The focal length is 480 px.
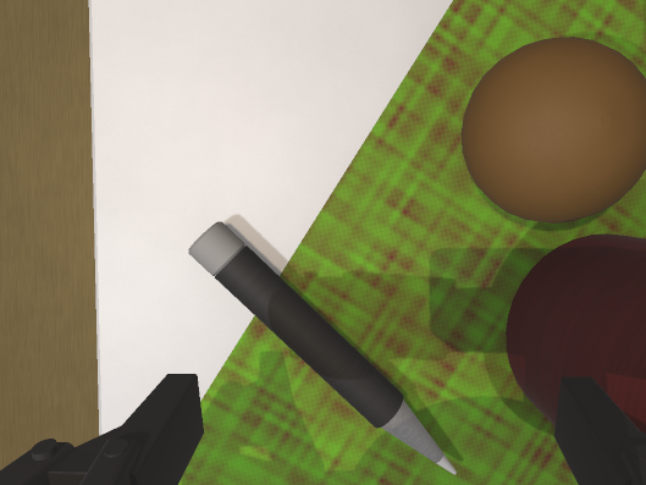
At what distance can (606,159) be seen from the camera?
13.9cm

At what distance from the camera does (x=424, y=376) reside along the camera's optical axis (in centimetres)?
21.3

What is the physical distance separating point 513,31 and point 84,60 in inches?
30.38

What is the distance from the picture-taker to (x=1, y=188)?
80.8 cm

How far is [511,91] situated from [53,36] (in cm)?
84.3

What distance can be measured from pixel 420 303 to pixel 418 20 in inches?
4.82

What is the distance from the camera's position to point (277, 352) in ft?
0.70

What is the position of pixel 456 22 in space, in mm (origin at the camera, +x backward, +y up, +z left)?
(-197, 94, -57)

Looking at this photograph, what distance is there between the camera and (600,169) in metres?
0.14

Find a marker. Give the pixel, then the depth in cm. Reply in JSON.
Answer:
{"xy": [312, 337], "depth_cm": 19.3}

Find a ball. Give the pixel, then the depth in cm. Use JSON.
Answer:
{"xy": [559, 130], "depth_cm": 13.9}

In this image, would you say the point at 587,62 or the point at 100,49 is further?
the point at 100,49

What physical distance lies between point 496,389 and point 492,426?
1.8cm

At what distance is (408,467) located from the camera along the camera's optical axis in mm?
218

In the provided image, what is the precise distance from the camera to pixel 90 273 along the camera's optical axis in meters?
0.82

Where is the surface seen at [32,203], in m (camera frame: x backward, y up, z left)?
(-0.811, 0.064, 0.461)

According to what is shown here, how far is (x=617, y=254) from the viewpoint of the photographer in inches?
6.64
